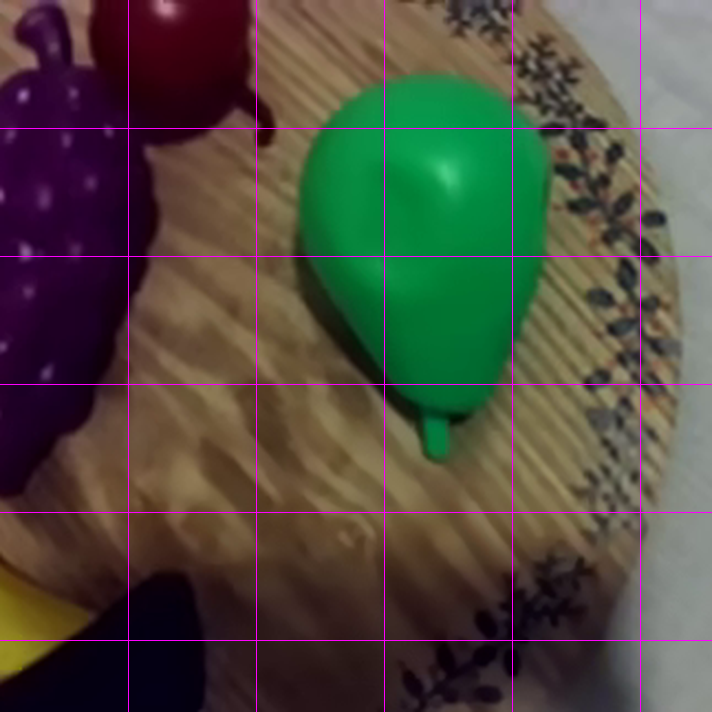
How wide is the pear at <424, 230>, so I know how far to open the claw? Approximately 62 mm.
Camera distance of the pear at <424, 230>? Approximately 197 mm.
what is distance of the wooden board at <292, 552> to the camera Approximately 244 mm.
